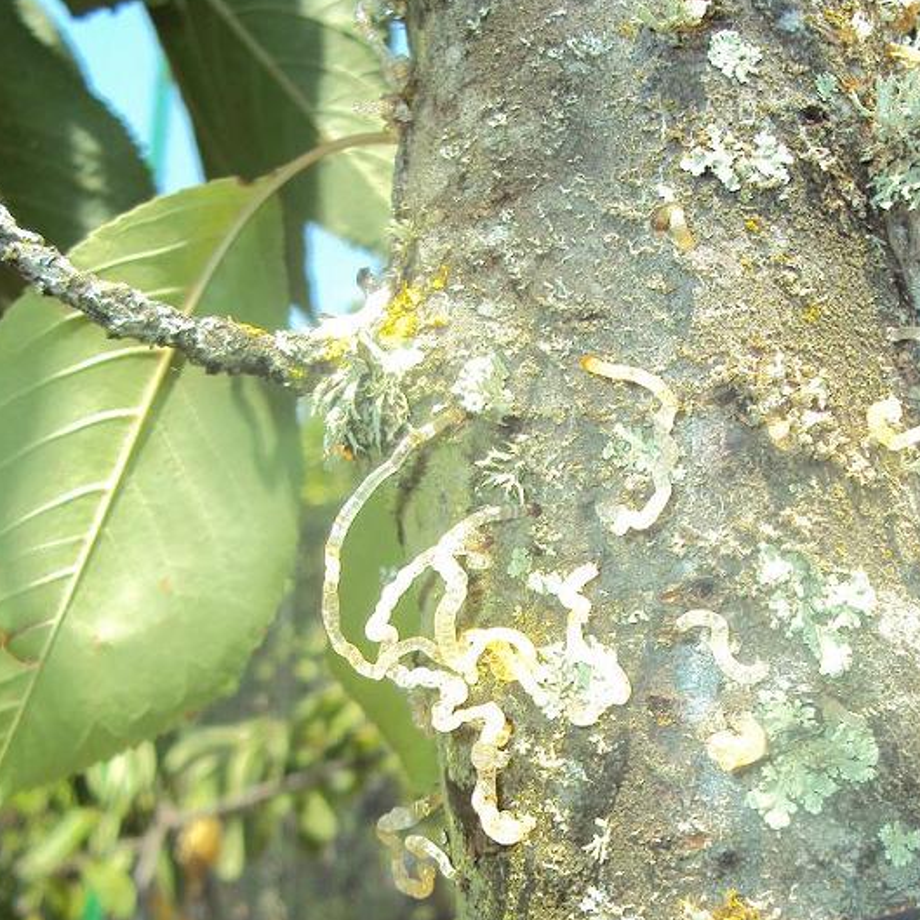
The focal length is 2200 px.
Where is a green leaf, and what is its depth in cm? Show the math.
Location: (355, 607)
Edge pixels: (373, 500), (414, 795)
Span in pixels = sqrt((414 - 373)**2 + (795 - 500)**2) = 298 px
Physical span ~ 4.7 cm
Distance = focal length * physical span / span in pixels = 2200 * 4.7 / 298 = 34.7 cm
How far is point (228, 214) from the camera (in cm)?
36.4
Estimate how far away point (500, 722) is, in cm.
29.2
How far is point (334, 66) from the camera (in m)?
0.43
